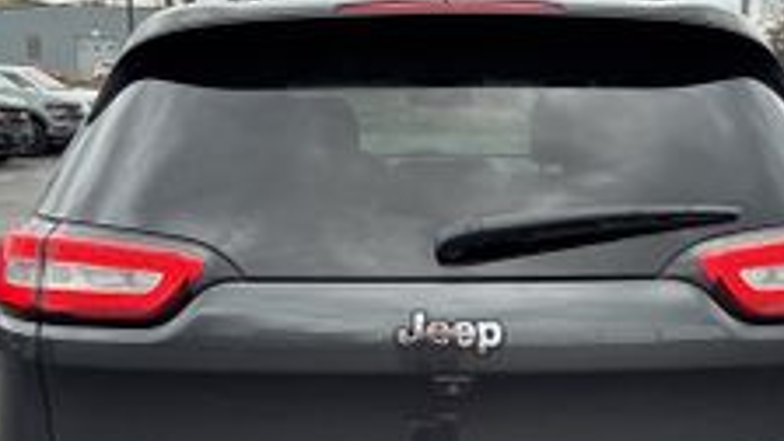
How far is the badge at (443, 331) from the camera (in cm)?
181.4
